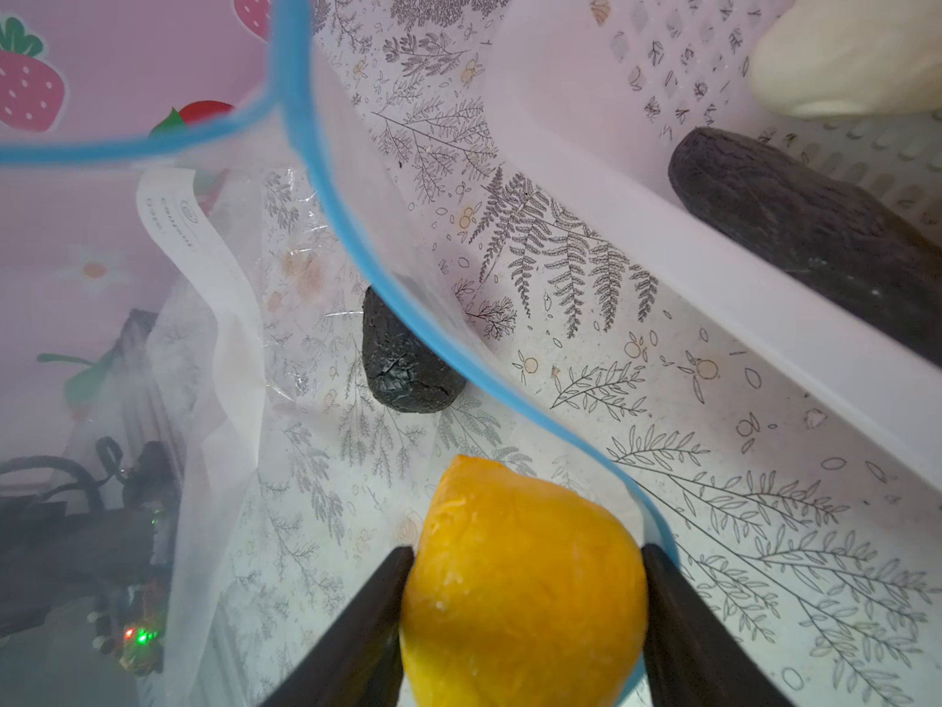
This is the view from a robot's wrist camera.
### To withdraw sideways from the dark eggplant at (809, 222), should the gripper move to the left or to the right?
[1] left
[2] right
[1]

### The yellow toy fruit at (522, 627) is where the dark eggplant needs to go. Does it have to move closer to the camera or farther from the camera?
[1] farther
[2] closer
[2]

### Which side of the image would the dark eggplant move toward on its way to the yellow toy fruit at (522, 627), the left or the right?
[1] right
[2] left
[2]

### With respect to the image's vertical axis, is the dark eggplant displaced down or up from the yellow toy fruit at (522, 627)?
[1] down
[2] up
[2]

